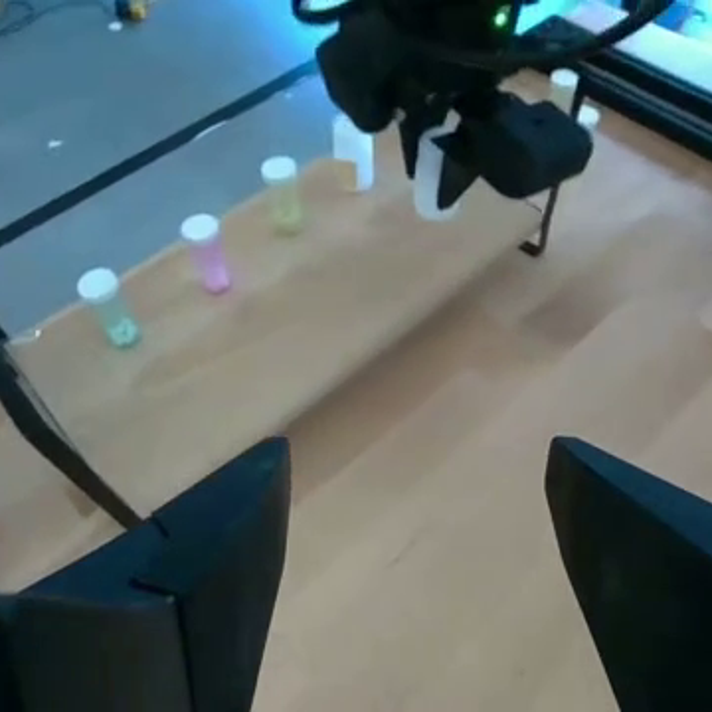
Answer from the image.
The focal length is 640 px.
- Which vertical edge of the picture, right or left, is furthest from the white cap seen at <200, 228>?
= right
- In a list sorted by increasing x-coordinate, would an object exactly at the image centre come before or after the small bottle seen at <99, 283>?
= after
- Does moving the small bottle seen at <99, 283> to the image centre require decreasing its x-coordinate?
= no
